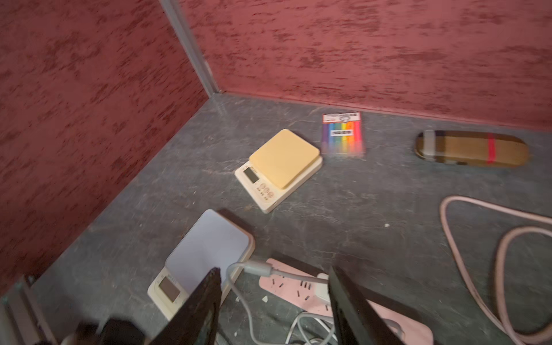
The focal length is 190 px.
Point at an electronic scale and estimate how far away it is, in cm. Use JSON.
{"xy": [286, 161], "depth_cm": 43.6}
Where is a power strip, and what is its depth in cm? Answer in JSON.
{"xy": [296, 291], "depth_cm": 29.3}
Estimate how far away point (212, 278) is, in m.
0.08
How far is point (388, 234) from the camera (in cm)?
33.4
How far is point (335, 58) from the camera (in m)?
0.48
